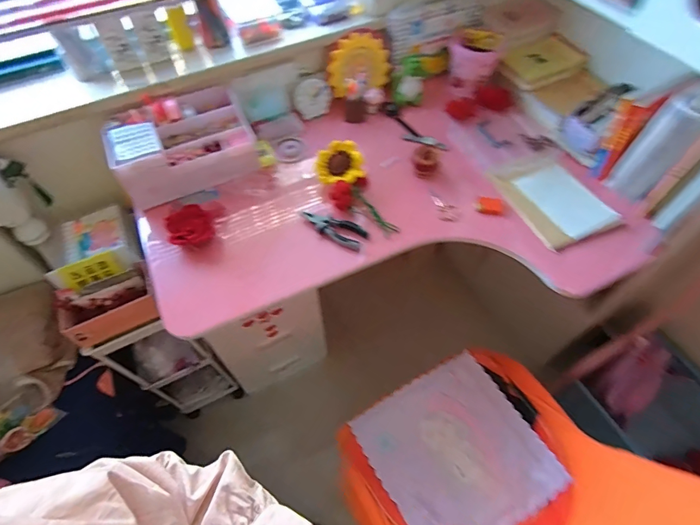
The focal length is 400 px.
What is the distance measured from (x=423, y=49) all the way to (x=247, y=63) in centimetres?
47.5

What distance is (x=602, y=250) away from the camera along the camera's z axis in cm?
92.5

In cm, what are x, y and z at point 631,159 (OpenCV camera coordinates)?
(59.5, -21.7, 84.5)

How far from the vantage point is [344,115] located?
3.538 feet

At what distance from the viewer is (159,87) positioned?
90.1cm

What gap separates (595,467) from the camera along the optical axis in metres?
0.766

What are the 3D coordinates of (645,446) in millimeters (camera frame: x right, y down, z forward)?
(910, 566, 1232)

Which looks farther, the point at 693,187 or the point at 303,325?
the point at 303,325

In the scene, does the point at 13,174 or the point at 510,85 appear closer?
the point at 13,174

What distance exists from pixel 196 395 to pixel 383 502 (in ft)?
2.457

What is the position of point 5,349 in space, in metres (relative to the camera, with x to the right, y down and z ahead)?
(-0.788, 0.199, 0.915)

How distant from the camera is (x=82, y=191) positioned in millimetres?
993

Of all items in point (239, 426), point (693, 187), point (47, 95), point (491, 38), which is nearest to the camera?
point (693, 187)

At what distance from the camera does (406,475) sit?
33.99 inches

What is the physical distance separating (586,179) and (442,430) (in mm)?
689

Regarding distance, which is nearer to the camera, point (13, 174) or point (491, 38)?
point (13, 174)

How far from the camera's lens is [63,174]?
3.064 feet

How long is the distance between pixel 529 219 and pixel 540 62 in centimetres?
49.0

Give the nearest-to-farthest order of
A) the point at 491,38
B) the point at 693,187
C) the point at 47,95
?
the point at 693,187 < the point at 47,95 < the point at 491,38

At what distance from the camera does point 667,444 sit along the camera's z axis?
1.173 metres

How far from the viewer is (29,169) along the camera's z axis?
0.882m

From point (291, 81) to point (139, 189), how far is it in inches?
17.58

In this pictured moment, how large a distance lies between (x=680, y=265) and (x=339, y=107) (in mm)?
1003
